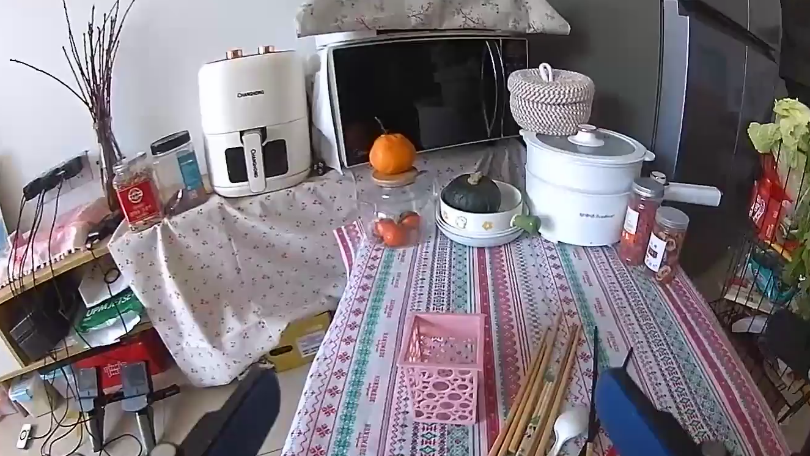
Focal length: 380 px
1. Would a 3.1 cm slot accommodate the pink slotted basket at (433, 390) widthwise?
No.
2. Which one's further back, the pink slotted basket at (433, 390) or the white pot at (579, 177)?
The white pot.
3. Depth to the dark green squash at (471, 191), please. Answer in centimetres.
About 63.6 cm.
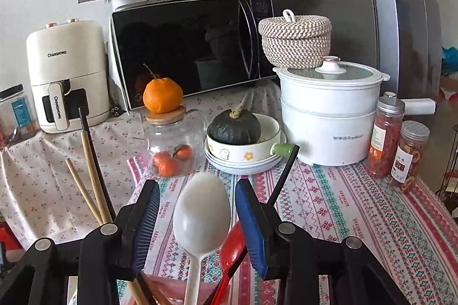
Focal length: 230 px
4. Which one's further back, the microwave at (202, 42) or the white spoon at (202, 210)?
The microwave.
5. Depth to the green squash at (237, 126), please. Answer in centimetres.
About 42.2 cm.
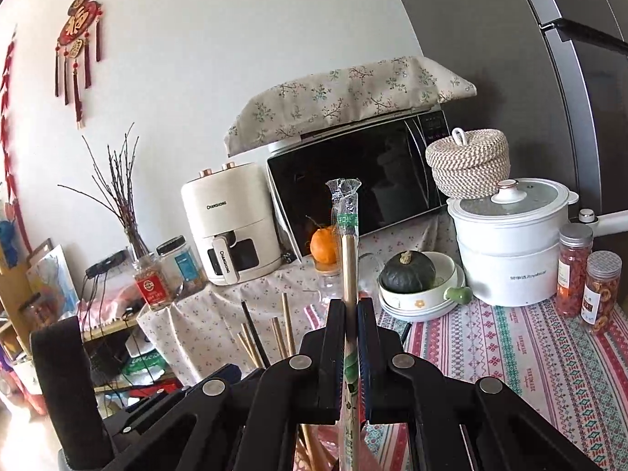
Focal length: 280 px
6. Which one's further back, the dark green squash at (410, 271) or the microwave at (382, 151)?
The microwave.
